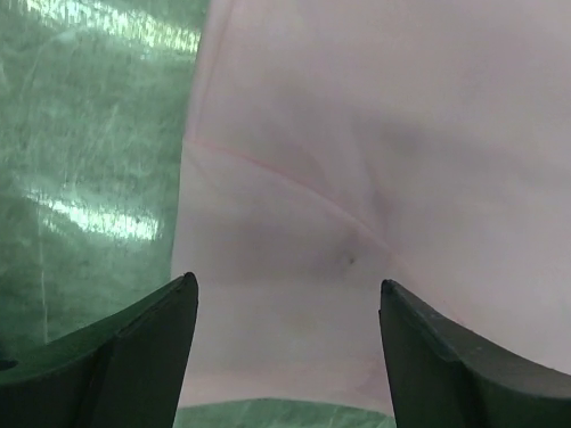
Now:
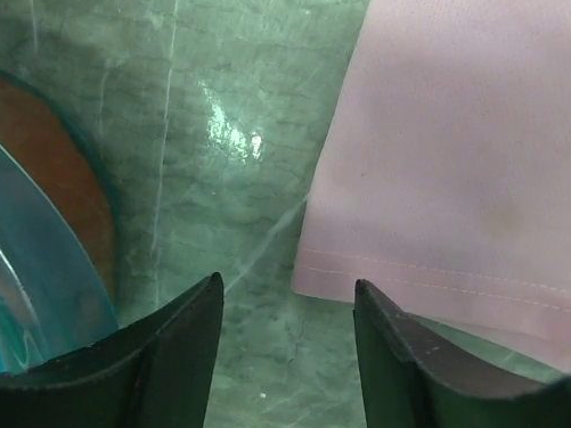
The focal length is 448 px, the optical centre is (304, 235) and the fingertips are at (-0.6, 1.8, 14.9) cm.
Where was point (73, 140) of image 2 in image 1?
out of view
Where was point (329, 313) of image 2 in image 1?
[202, 413]
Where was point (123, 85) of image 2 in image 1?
[5, 288]
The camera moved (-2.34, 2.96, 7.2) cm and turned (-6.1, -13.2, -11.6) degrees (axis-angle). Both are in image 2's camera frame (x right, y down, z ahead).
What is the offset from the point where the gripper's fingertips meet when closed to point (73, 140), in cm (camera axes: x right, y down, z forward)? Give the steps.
In image 1: out of view, so can't triangulate
Depth by eye: about 14.7 cm
Right of the camera = (x - centre x) * depth / focal length = (73 - 304) * 14.7 / 448 = -7.6 cm
Down from the camera = (y - centre y) * depth / focal length = (140 - 235) * 14.7 / 448 = -3.1 cm
From the fingertips = (right, down, depth) - fingertips = (-7.6, -3.1, 14.7) - (-0.6, 1.8, 14.9) = (-7.0, -4.9, -0.2) cm
Is that point where the fingertips would close? no
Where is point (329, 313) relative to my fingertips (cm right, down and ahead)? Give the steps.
In image 1: (202, 413)
Lens distortion: small
Without the rotation = (202, 413) rotated by (6.1, 13.2, 11.6) degrees = (281, 343)
Shift in x = 281 - 329 = -48 px
Pixels from centre = 281 - 304 = -23 px
Depth = (focal length * move right - pixels from centre * move ahead) / shift = (448 * (-2.34) - (-23) * 7.2) / (-48) = (-1048.32 - (-165.6)) / (-48) = -882.72 / (-48) = 18.4 cm
Right of the camera = (x - centre x) * depth / focal length = (329 - 304) * 18.4 / 448 = 1.0 cm
Down from the camera = (y - centre y) * depth / focal length = (313 - 235) * 18.4 / 448 = 3.2 cm
From the fingertips = (right, down, depth) - fingertips = (1.0, 3.2, 18.4) - (-0.6, 1.8, 14.9) = (1.6, 1.4, 3.5) cm
Is that point where the fingertips would close? no
